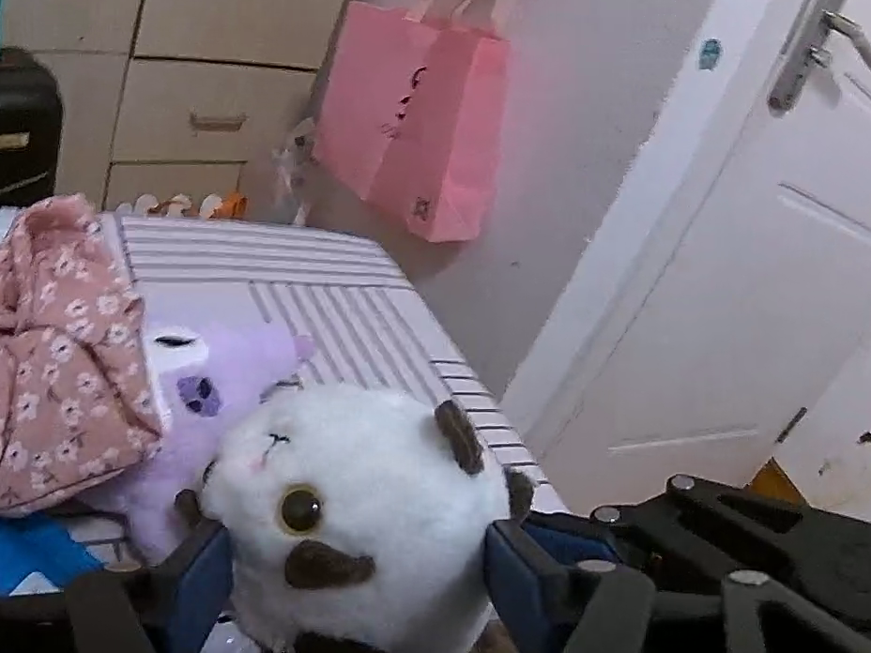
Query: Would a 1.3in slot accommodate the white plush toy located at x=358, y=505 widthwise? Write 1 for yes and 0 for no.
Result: 0
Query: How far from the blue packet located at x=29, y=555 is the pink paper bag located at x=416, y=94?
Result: 80.2cm
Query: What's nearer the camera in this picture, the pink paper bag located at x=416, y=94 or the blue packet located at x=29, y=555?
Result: the blue packet
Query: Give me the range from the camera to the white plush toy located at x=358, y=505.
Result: 14.3cm
